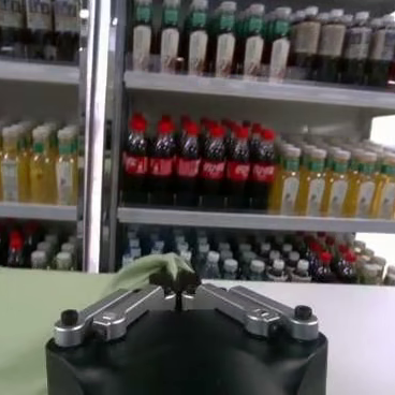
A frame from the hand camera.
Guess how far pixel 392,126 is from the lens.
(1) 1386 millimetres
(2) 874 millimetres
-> 1
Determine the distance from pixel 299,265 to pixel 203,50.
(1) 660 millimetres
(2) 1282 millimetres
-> 1
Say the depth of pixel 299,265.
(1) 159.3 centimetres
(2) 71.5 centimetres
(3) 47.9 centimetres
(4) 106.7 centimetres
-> 4
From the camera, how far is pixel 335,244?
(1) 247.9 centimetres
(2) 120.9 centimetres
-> 2
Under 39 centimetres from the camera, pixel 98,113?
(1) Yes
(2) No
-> 2
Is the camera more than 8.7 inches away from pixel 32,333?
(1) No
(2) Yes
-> 2
